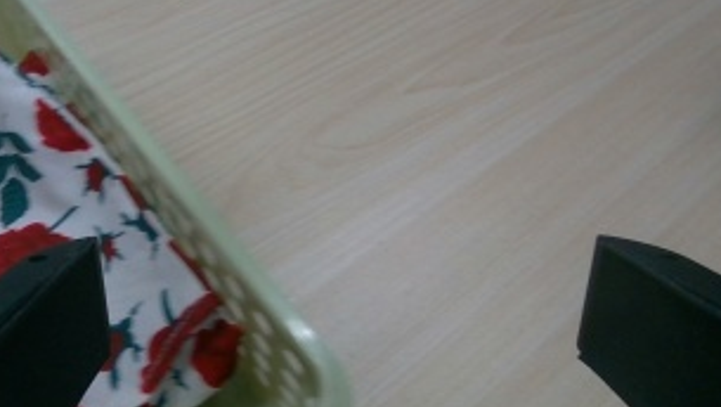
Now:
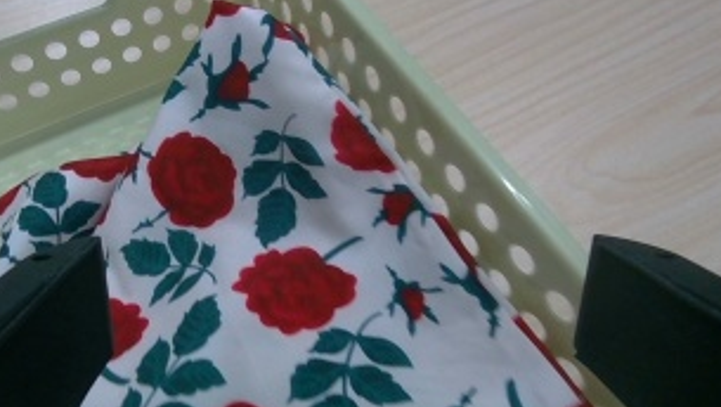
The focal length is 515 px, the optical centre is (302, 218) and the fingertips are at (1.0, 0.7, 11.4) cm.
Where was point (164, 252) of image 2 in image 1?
out of view
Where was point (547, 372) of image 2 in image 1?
[187, 277]
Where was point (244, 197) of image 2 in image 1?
out of view
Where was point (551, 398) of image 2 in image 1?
[188, 295]
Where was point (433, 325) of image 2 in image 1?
[120, 261]
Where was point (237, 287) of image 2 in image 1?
out of view
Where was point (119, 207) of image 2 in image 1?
out of view
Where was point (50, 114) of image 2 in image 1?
out of view
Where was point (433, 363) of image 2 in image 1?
[118, 289]
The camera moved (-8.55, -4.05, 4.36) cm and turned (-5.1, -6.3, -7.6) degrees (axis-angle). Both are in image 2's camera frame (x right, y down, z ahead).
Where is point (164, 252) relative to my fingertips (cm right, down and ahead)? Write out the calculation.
Same point in image 1: out of view, so can't triangulate
Depth by eye ≈ 18.8 cm
Right of the camera = (x - centre x) × depth / focal length = (164 - 302) × 18.8 / 515 = -5.0 cm
Down from the camera = (y - centre y) × depth / focal length = (252 - 218) × 18.8 / 515 = 1.2 cm
Offset = (right, down, depth) - fingertips = (-5.0, 1.2, 18.8) - (1.0, 0.7, 11.4) = (-6.0, 0.5, 7.4) cm
Is that point where the fingertips would close? no
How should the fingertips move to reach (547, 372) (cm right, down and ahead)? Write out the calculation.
Same point in image 1: (187, 277)
Lens distortion: small
Without the rotation = (187, 277) rotated by (5.1, 6.3, 7.6) degrees = (242, 219)
Disparity in x = 242 - 547 = -305 px
Pixels from centre = 242 - 302 = -60 px
Depth = (focal length × move right - pixels from centre × move ahead) / disparity = (515 × (-8.55) - (-60) × 4.36) / (-305) = (-4403.25 - (-261.6)) / (-305) = -4141.65 / (-305) = 13.6 cm
Right of the camera = (x - centre x) × depth / focal length = (547 - 302) × 13.6 / 515 = 6.5 cm
Down from the camera = (y - centre y) × depth / focal length = (372 - 218) × 13.6 / 515 = 4.1 cm
Offset = (right, down, depth) - fingertips = (6.5, 4.1, 13.6) - (1.0, 0.7, 11.4) = (5.5, 3.4, 2.2) cm
Is that point where the fingertips would close? no
